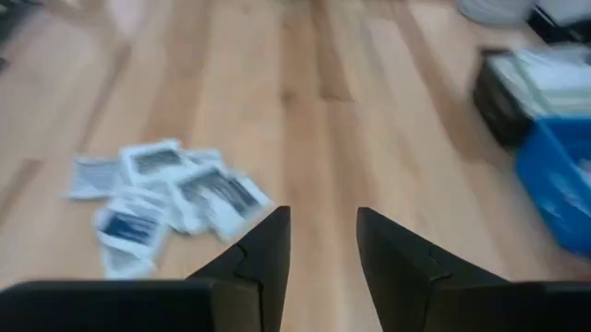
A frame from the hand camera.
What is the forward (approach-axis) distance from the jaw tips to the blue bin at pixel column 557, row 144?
5.3 in.
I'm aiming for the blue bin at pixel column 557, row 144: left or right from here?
Right.
